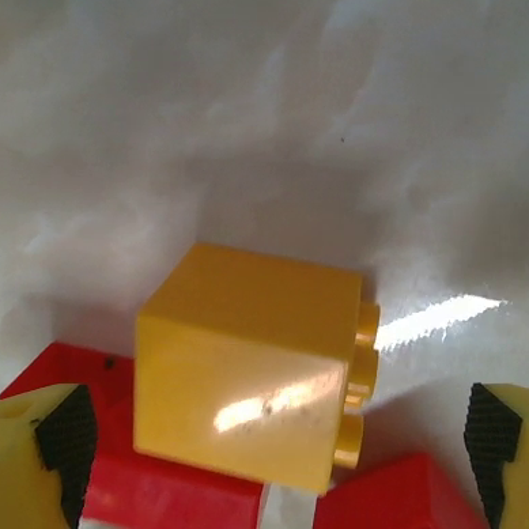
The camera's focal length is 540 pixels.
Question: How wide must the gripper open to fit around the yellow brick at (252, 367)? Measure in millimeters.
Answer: 44 millimeters.

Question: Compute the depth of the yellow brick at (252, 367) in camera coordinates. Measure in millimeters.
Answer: 93 millimeters.

